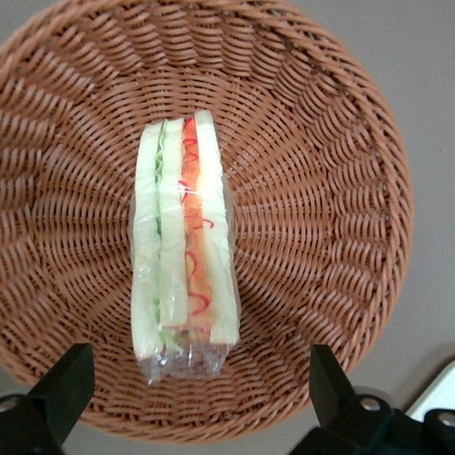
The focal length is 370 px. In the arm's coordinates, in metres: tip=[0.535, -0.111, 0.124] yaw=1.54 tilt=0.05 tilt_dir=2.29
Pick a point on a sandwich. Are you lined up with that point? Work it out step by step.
Sandwich: at (185, 241)
Going straight down, the gripper lands at: (204, 348)
Offset right in the picture ~ -0.009 m
Offset up in the picture ~ 0.046 m
Picture right, in the arm's axes = (cos(yaw), sin(yaw)) = (cos(1.54), sin(1.54)) = (0.031, 1.000)
Picture up, in the arm's axes = (-sin(yaw), cos(yaw)) = (-1.000, 0.031)
Move = offset right * picture right + offset up * picture up = -0.009 * (0.031, 1.000) + 0.046 * (-1.000, 0.031) = (-0.046, -0.008) m
New position = tip + move = (0.535, -0.111) + (-0.046, -0.008) = (0.489, -0.119) m
Distance to move = sqrt((-0.046)**2 + (-0.008)**2) = 0.047 m
Lined up (within 0.02 m)? 0.047 >= 0.02, so no
